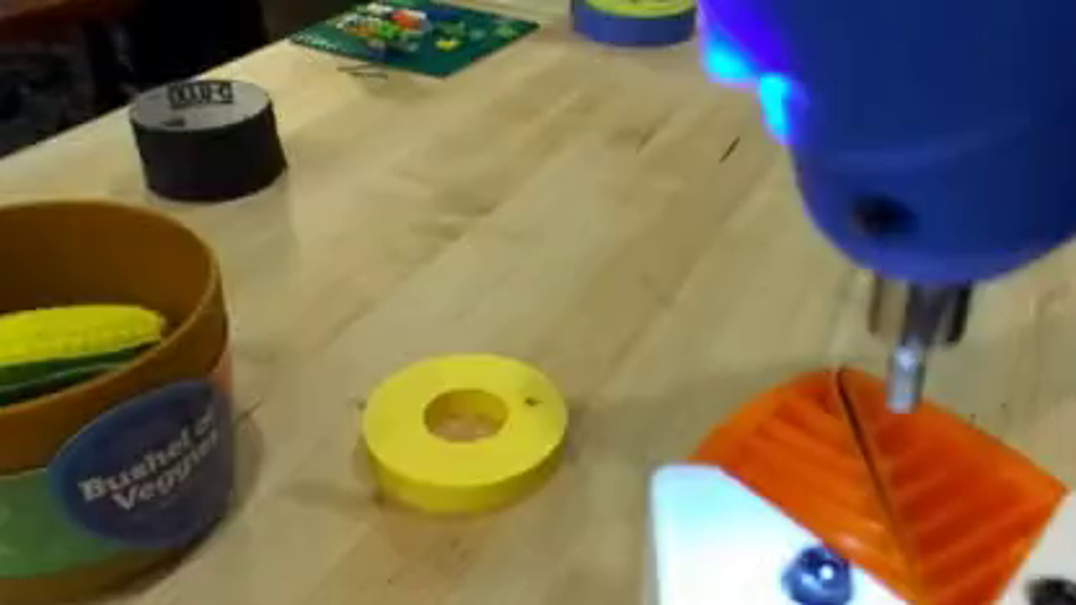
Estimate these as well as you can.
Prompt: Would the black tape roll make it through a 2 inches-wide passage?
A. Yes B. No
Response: B. No

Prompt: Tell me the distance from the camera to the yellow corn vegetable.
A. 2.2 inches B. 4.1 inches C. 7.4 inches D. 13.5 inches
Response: D. 13.5 inches

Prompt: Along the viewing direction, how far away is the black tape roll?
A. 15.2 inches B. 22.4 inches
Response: B. 22.4 inches

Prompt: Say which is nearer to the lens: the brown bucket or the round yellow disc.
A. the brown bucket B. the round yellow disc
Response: A. the brown bucket

